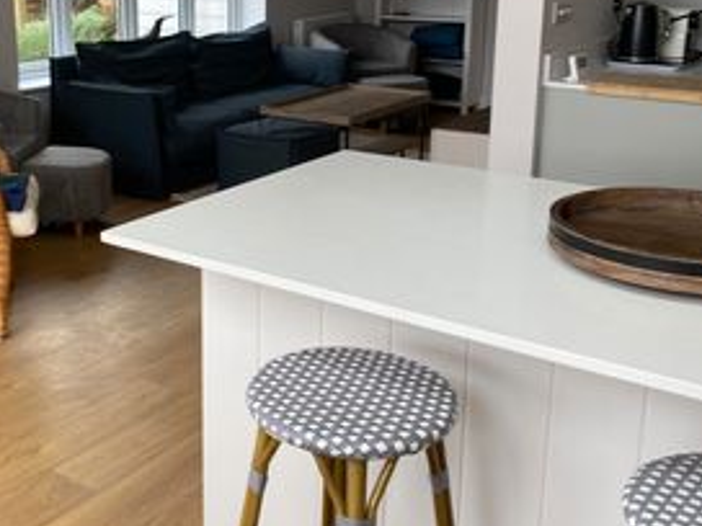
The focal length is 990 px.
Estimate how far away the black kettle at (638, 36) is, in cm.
402.7
